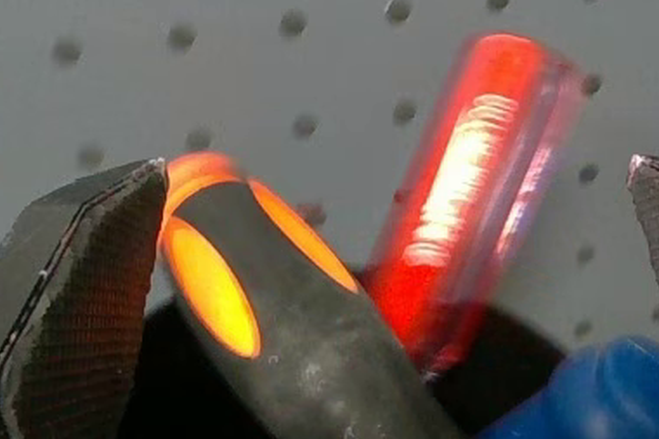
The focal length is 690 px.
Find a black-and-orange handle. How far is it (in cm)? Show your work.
Location: (276, 311)
Edge pixels: (271, 432), (389, 330)
Span in the image = sqrt((389 - 271)^2 + (432 - 330)^2) = 156 px
Actual span: about 2.4 cm
Depth = focal length * actual span / span in the image = 690 * 2.4 / 156 = 10.6 cm
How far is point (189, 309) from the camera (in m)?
0.12
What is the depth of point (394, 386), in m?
0.10
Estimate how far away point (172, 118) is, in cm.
17.4
